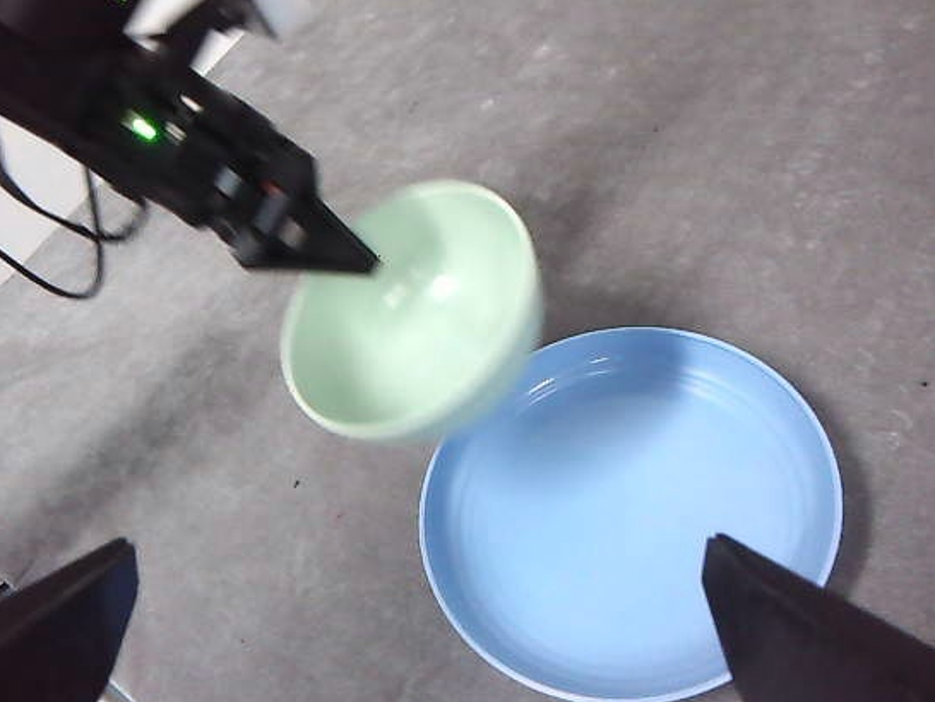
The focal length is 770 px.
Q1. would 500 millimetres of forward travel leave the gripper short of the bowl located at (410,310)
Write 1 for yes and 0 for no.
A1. 0

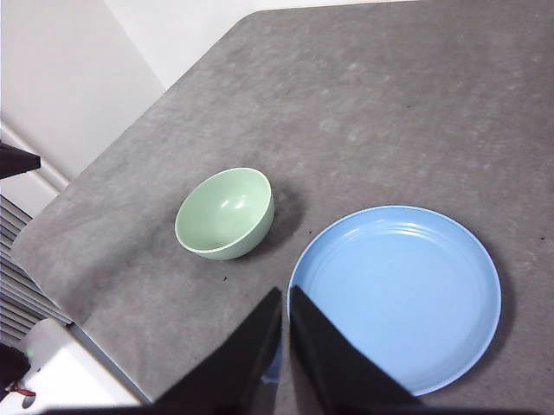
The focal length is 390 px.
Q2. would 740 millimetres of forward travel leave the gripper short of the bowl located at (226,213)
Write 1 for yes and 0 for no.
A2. 0

